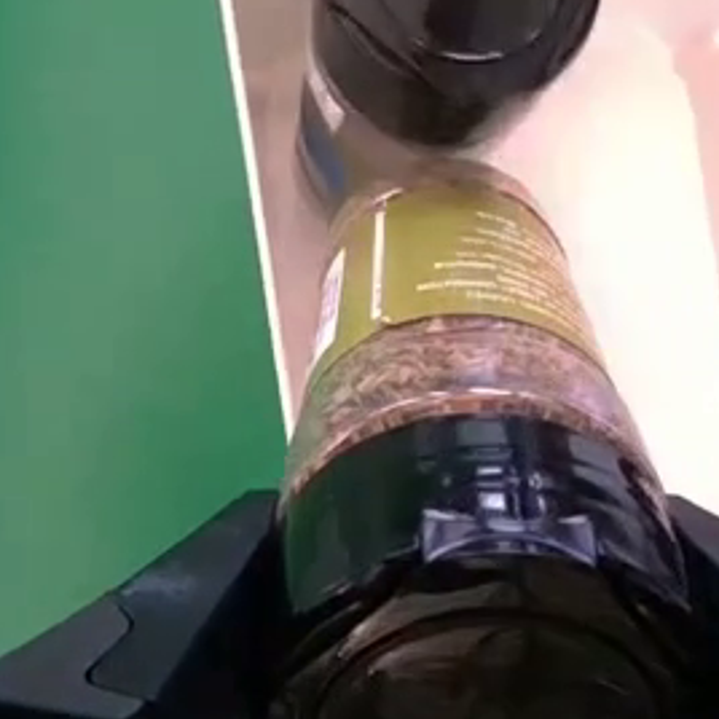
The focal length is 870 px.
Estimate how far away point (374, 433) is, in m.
0.087
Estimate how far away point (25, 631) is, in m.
0.223
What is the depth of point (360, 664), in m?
0.074
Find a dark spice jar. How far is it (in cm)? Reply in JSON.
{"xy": [486, 701], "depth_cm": 7.6}
